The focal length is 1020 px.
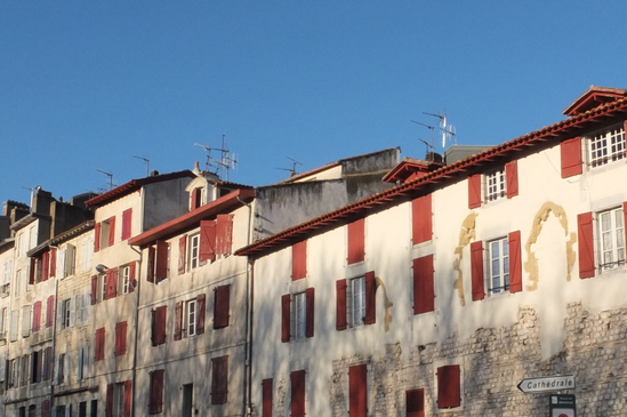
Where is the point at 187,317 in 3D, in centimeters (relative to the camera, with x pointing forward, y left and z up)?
(4073, 492, -430)

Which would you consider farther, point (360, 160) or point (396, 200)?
point (360, 160)

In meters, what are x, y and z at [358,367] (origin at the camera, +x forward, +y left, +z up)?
(30.99, -1.36, -4.85)

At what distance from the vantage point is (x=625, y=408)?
22326mm

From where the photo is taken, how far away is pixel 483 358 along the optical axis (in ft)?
86.7

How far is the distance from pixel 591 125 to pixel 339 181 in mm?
16179

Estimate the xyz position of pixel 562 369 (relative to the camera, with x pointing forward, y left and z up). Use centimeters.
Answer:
(2407, -600, -388)

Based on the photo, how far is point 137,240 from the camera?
44.0m

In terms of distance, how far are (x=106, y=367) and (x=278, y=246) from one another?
13779 millimetres

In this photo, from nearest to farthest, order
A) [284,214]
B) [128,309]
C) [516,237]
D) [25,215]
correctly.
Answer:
[516,237] < [284,214] < [128,309] < [25,215]

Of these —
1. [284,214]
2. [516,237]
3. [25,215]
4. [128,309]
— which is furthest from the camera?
[25,215]

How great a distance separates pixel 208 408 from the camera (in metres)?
38.4

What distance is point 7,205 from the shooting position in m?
60.7

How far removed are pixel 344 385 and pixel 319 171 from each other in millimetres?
11777

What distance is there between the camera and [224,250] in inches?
1536

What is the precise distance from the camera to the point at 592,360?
76.6 ft

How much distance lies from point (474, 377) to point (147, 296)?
67.1 feet

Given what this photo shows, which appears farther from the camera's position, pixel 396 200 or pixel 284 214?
pixel 284 214

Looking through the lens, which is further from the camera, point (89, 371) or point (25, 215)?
point (25, 215)

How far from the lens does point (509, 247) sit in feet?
85.7

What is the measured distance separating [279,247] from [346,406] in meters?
7.02

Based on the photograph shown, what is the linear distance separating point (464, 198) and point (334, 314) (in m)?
6.77

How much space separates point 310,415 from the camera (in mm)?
32927
